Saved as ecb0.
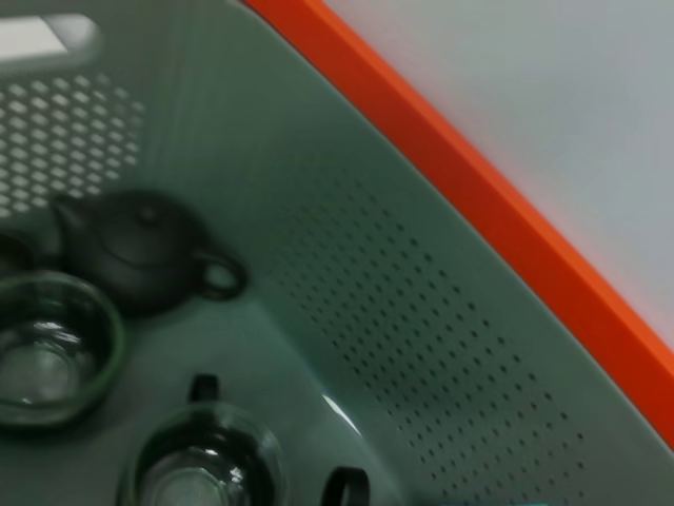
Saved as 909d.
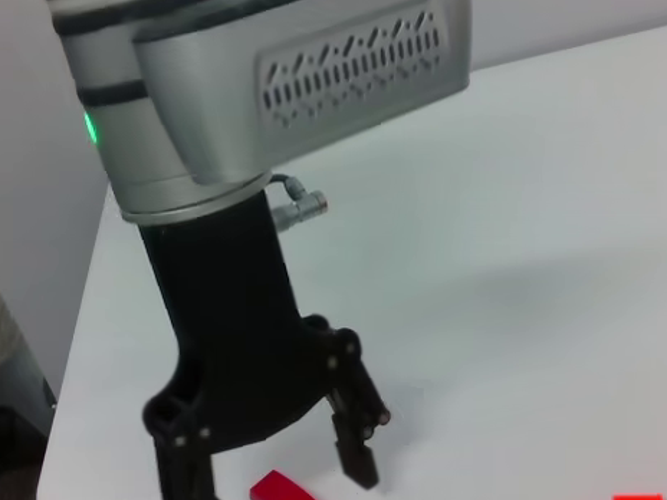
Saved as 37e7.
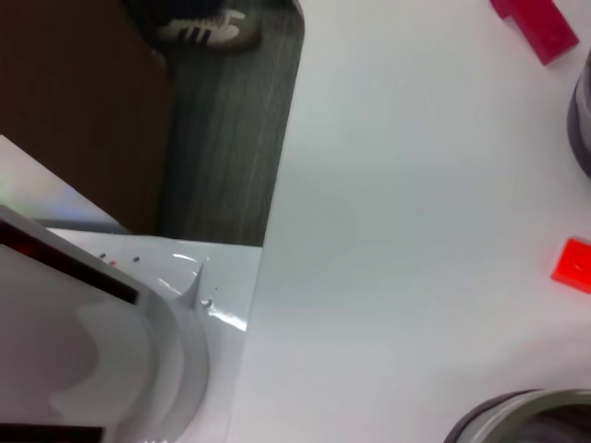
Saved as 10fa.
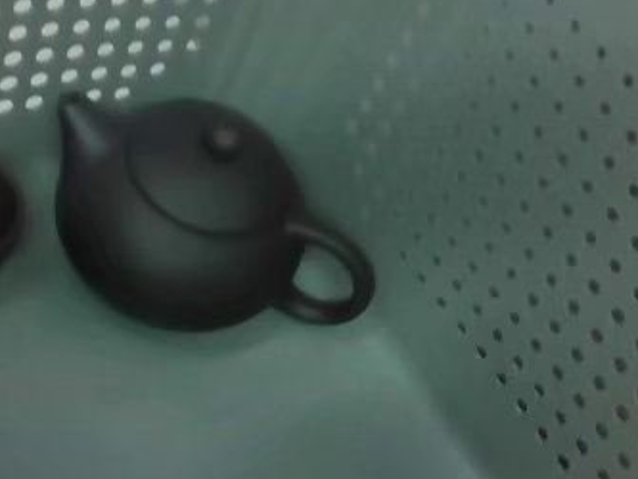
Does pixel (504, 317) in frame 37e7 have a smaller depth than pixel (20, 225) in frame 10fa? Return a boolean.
true

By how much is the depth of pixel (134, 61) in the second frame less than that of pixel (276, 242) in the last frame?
0.095 m

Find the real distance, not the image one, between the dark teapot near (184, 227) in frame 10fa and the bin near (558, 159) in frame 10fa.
0.109 m

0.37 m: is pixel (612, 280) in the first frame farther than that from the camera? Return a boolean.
false

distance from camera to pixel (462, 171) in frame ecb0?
0.271 m

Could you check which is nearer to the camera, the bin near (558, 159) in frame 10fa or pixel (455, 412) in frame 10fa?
the bin near (558, 159) in frame 10fa

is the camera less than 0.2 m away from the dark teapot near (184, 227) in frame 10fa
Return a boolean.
false

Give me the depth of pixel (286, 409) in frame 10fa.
0.369 m

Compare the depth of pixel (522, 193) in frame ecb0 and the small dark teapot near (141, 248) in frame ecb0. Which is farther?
the small dark teapot near (141, 248) in frame ecb0

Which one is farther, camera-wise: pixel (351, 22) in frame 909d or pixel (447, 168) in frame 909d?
pixel (447, 168) in frame 909d

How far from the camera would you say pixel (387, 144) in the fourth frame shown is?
0.375 m

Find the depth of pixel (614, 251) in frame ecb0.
0.255 m

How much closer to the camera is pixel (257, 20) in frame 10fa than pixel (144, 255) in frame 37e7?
0.383 m

